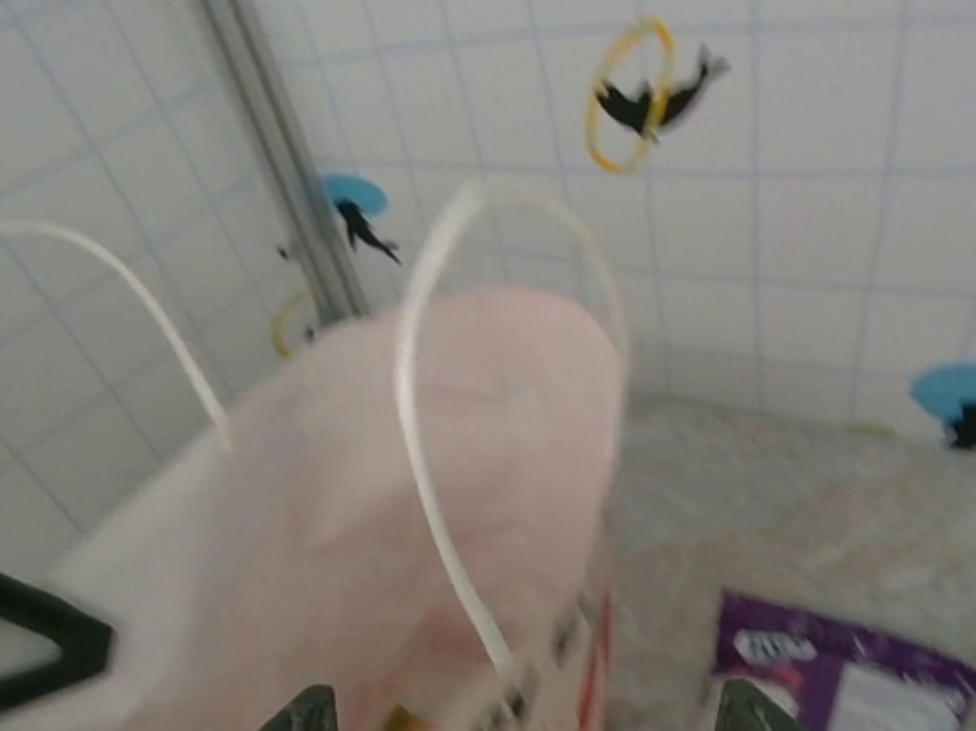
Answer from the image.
Operator: Distance from the jaw tips to the bag @ (x=278, y=567) along the approach axis? Use a full sentence.
Robot: The approach-axis offset between the TCP and the bag @ (x=278, y=567) is 203 millimetres.
Operator: Horizontal alignment with the packet @ (x=886, y=699) requires moving which way, left or right? Use a full sentence.
Robot: The packet @ (x=886, y=699) lies to the gripper's right.
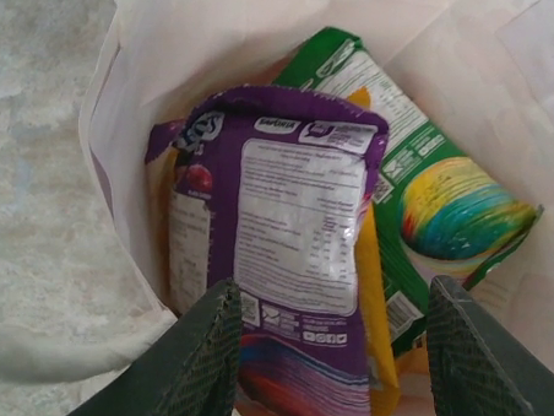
Operator: Distance from the jaw tips to the purple packet @ (x=276, y=165) along the approach axis? Use a full sentence.
Robot: The approach-axis offset between the TCP and the purple packet @ (x=276, y=165) is 93 millimetres.
Operator: Horizontal alignment with the purple packet @ (x=276, y=165) requires moving which way, left or right? Use a full sentence.
Robot: The purple packet @ (x=276, y=165) lies to the gripper's left.
